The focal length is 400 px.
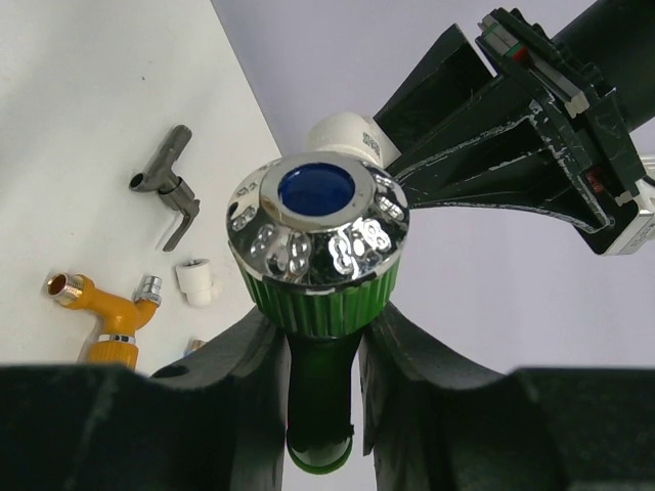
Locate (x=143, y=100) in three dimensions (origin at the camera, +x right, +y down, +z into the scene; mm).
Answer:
(-185, -150, 396)

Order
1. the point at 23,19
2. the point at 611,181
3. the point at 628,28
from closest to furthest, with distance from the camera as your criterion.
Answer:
the point at 628,28, the point at 611,181, the point at 23,19

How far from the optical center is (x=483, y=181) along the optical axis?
0.575 feet

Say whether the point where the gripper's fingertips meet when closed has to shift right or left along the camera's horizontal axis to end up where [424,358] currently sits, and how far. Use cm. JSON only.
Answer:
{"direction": "right", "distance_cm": 2.1}

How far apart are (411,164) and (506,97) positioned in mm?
43

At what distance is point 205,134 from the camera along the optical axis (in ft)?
1.638

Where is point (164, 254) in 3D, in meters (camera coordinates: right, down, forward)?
(-0.176, 0.004, 0.426)

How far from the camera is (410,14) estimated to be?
565 millimetres

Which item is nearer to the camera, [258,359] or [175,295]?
[258,359]

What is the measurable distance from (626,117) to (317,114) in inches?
24.97

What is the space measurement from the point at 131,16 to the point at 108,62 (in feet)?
0.204

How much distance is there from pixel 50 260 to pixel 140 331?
0.119 meters

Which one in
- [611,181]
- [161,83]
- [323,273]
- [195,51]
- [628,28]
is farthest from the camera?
[195,51]

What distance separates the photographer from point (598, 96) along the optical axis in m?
0.144

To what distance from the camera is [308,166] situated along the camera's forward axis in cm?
8.8

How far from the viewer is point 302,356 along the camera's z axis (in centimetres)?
10.4

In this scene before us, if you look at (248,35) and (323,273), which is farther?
(248,35)

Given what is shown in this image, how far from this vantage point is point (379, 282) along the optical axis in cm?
8.3

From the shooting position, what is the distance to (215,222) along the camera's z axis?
522 millimetres

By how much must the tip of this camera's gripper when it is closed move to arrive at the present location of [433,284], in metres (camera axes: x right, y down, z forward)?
(0.187, 0.043, 0.559)

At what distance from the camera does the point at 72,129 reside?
1.050 ft

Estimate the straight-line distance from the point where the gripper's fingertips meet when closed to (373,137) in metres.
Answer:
0.067

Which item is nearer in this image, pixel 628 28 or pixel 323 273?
pixel 323 273

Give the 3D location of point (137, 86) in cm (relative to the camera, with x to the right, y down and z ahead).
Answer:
(-18.7, -16.1, 38.9)

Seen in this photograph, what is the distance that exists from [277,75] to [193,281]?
427 mm

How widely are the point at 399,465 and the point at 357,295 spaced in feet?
0.104

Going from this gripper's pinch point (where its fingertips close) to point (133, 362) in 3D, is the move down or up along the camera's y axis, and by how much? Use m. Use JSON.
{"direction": "down", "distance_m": 0.077}
